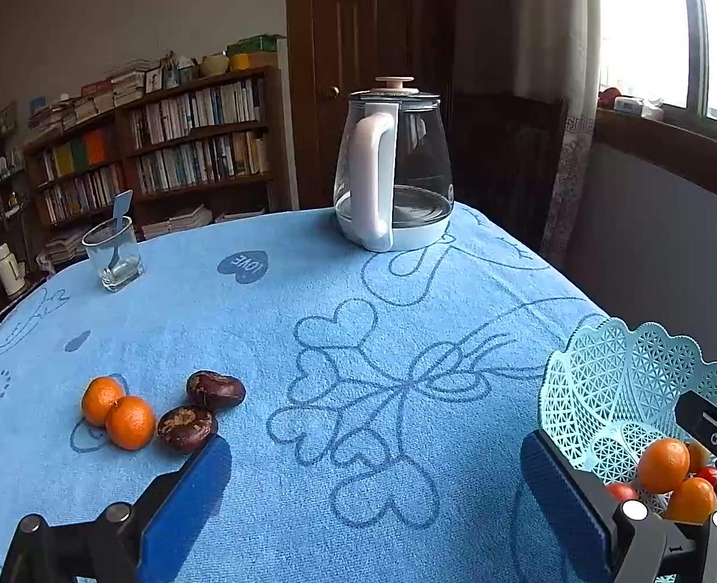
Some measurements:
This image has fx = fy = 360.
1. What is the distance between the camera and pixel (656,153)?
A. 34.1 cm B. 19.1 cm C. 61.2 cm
C
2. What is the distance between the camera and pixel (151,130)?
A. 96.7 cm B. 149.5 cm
B
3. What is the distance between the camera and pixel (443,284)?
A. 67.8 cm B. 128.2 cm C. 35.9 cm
C
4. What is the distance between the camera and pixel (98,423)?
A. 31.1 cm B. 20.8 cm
B
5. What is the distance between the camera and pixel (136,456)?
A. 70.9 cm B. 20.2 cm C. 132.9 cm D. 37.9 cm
B
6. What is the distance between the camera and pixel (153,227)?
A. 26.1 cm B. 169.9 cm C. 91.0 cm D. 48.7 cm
B
